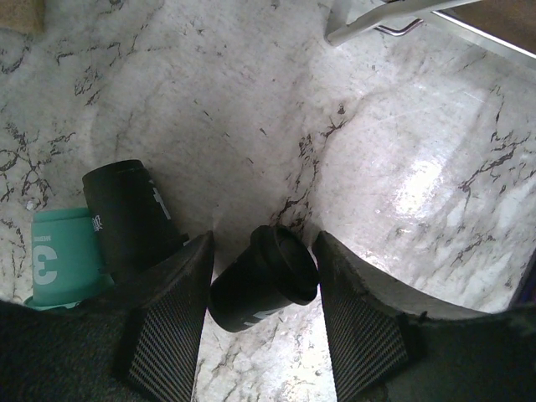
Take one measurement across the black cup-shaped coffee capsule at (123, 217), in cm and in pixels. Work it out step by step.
True size ≈ 2.7 cm
Endpoints: (96, 231), (161, 199)
Size in pixels = sqrt((161 - 96)^2 + (231 - 199)^2) = 72 px
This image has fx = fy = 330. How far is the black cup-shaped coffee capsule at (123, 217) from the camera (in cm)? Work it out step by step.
Depth = focal length * true size / size in pixels = 330 * 2.7 / 72 = 12.4 cm
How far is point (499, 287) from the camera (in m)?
0.159
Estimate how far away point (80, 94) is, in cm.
14.0
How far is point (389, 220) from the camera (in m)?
0.152
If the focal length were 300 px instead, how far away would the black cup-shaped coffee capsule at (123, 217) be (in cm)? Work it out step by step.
Depth = focal length * true size / size in pixels = 300 * 2.7 / 72 = 11.2 cm
